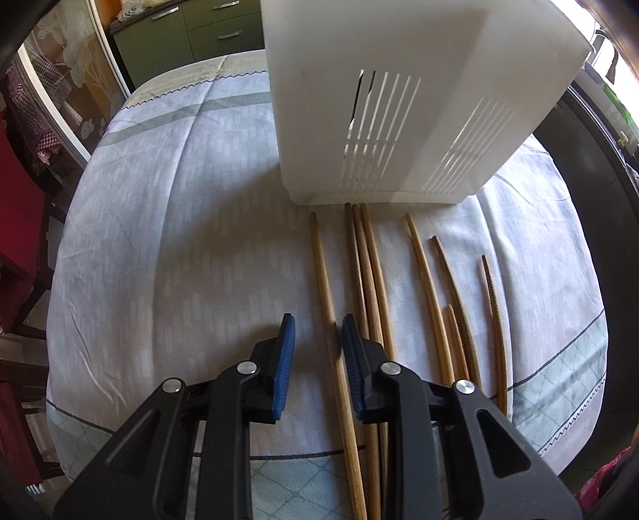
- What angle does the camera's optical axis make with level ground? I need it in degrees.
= 70
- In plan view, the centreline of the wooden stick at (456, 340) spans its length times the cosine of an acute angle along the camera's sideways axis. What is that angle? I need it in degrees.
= 77
